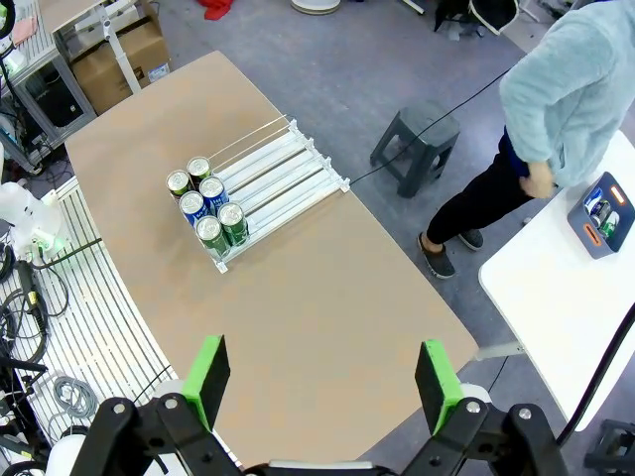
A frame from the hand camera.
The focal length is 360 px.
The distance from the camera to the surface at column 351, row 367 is 751 mm.
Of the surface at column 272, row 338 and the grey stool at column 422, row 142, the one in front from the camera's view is the surface at column 272, row 338.
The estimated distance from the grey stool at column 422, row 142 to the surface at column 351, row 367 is 1163 mm.
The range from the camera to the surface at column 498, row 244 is 1857 mm.
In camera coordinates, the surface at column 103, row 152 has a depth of 893 mm.
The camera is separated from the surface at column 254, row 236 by 827 mm.
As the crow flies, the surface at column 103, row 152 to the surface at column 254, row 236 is 547 mm.
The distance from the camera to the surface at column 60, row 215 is 941 mm.
